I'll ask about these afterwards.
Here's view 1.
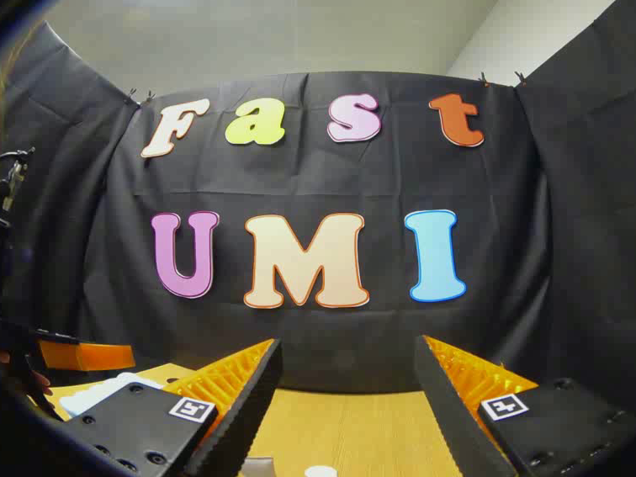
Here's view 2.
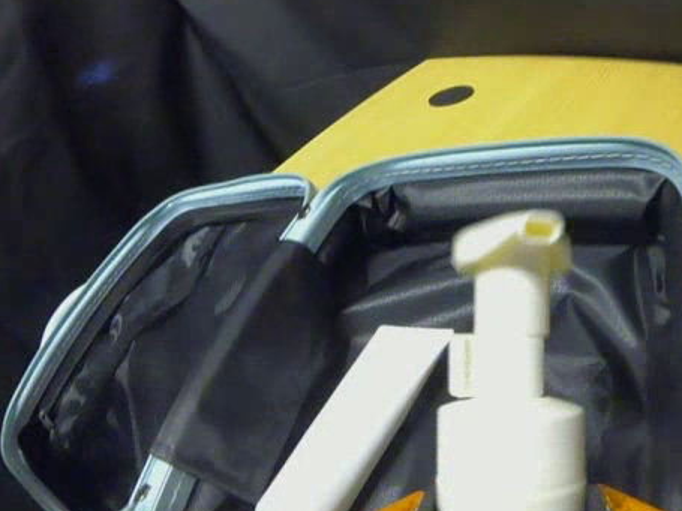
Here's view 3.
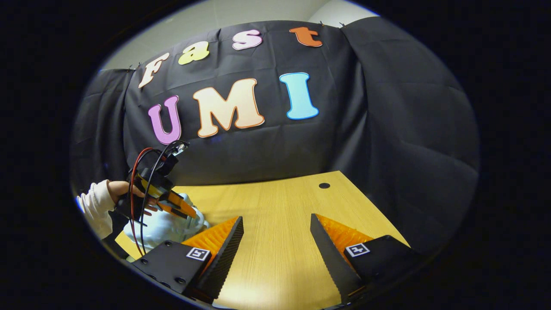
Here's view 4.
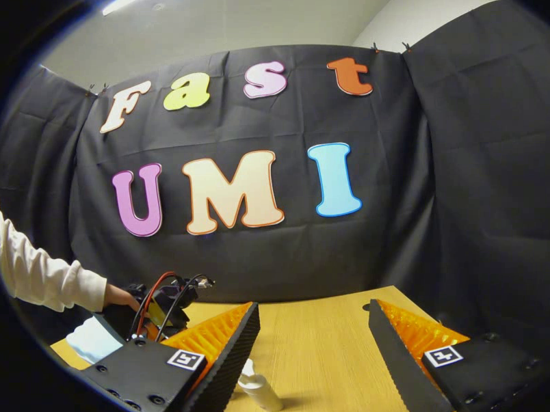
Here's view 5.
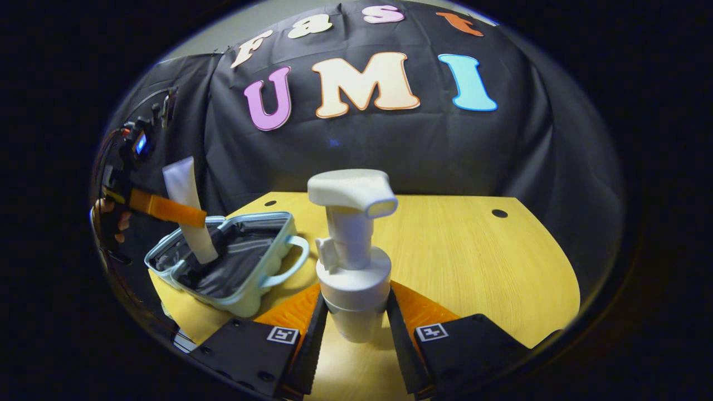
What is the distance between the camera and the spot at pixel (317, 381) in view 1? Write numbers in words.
seven hundred forty-one millimetres
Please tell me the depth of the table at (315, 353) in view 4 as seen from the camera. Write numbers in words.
four hundred fifty-four millimetres
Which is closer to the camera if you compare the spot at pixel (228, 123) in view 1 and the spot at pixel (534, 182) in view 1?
the spot at pixel (534, 182) in view 1
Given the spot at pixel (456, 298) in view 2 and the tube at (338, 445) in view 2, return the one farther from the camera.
the spot at pixel (456, 298) in view 2
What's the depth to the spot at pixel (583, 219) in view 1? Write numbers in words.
five hundred thirty-three millimetres
